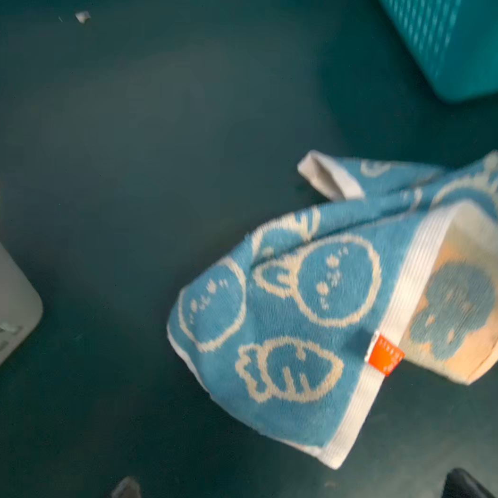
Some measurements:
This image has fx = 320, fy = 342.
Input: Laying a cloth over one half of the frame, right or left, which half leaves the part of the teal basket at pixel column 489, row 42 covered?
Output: right
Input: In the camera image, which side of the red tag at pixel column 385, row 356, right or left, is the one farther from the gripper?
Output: right
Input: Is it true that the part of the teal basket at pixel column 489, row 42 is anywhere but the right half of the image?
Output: no
